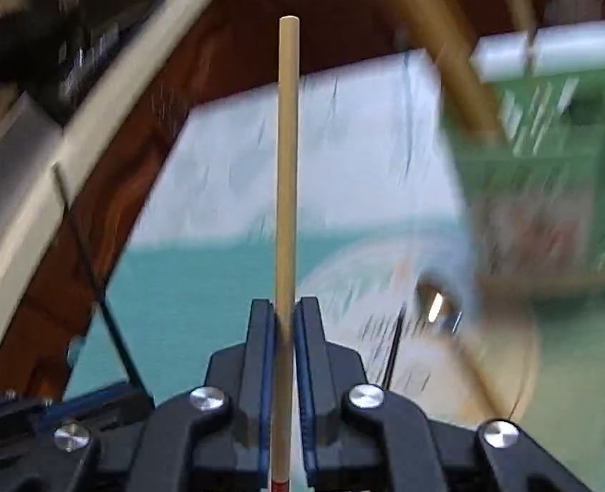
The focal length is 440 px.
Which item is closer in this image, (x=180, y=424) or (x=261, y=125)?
(x=180, y=424)

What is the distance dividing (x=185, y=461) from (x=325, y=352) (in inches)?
1.73

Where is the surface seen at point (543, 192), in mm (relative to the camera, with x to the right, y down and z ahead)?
(146, -29, 236)

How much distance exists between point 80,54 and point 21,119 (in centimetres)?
34.5

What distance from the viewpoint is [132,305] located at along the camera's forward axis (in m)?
0.509

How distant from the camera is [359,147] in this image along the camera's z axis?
0.487m

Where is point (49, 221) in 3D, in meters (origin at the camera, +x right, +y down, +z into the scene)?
(-0.354, -0.027, 0.544)

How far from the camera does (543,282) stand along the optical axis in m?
0.301

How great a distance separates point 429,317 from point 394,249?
7.7 cm

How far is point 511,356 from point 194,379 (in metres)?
0.289

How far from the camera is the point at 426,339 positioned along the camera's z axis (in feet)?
1.111

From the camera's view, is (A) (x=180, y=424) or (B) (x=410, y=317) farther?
(B) (x=410, y=317)

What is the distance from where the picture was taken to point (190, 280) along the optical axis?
489 millimetres

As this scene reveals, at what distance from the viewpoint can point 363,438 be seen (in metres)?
0.079

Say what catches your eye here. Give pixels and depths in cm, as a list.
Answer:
- pale wooden chopstick [286, 161]: 12.6 cm
- green utensil holder [568, 168]: 21.8 cm

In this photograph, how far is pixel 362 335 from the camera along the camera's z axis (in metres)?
0.365

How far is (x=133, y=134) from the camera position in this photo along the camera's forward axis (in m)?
0.690

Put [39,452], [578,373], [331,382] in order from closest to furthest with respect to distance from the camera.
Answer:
1. [39,452]
2. [331,382]
3. [578,373]
